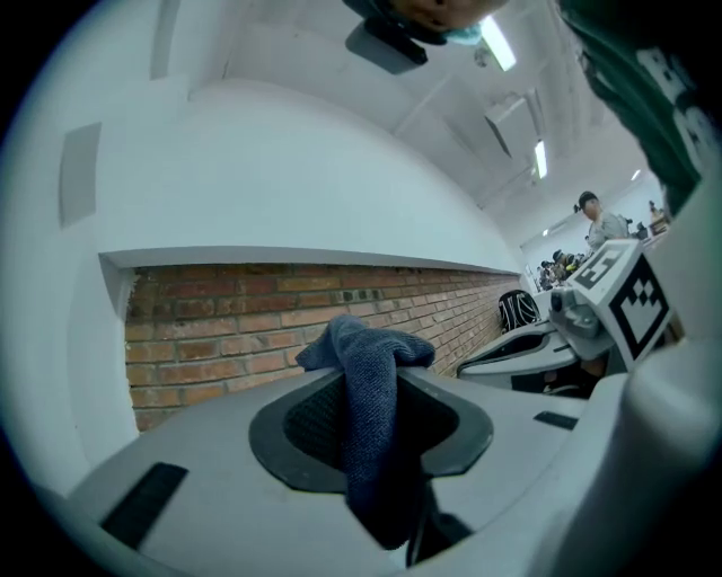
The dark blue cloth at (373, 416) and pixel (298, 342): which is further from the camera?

Pixel (298, 342), I'd say.

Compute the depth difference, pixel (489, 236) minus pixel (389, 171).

It's 43.1 inches deeper.

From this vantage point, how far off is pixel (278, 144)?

21.8 inches or so.

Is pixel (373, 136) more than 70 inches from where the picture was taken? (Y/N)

N

